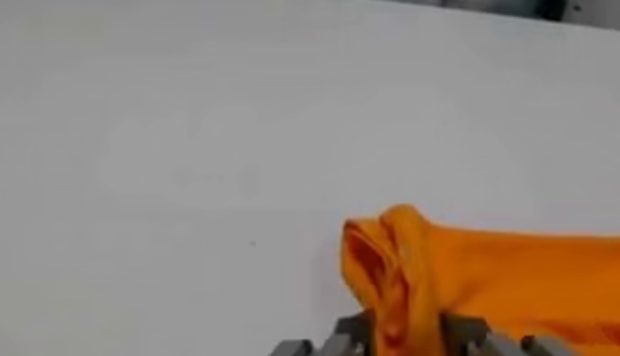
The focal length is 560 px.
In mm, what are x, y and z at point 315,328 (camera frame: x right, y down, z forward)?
(3, 62, 231)

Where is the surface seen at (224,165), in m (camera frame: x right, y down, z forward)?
(-0.046, -0.007, 0.319)

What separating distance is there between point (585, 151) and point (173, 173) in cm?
27.3

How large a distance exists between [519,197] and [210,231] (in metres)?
0.175

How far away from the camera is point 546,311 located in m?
0.251

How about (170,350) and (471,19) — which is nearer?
(170,350)

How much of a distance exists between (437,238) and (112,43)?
301 mm

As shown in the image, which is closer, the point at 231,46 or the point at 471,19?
the point at 231,46

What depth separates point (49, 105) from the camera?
0.354 m

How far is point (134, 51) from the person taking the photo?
0.433m

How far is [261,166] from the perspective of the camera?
0.320 meters

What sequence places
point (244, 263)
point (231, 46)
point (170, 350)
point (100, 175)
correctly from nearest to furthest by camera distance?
point (170, 350) < point (244, 263) < point (100, 175) < point (231, 46)

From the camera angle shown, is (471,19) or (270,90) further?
(471,19)

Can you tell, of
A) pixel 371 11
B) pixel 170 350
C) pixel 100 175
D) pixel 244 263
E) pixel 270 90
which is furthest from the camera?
pixel 371 11

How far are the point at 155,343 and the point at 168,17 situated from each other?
1.157 ft

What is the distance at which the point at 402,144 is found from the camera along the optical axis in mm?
355

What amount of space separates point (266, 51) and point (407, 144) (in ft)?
0.534

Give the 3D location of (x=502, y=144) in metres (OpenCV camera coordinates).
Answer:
(0.131, -0.022, 0.368)

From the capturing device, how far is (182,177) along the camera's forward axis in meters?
0.306

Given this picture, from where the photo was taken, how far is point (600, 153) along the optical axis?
1.224 feet

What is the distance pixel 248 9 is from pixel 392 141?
0.252 meters

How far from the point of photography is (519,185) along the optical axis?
327 mm

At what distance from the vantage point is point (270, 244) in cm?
26.5
